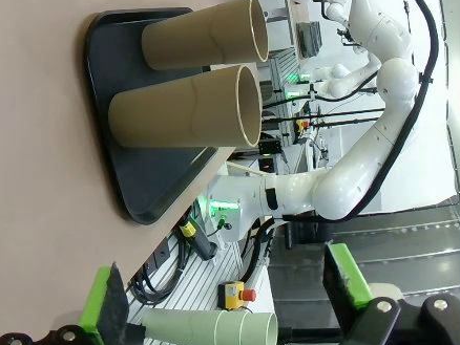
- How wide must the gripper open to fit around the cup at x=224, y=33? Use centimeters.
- 7.1 cm
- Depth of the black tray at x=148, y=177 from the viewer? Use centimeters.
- 48.8 cm
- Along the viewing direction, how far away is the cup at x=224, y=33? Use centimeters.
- 45.3 cm
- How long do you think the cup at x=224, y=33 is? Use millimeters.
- 168 mm
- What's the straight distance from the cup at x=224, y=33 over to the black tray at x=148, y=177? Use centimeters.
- 20.9 cm
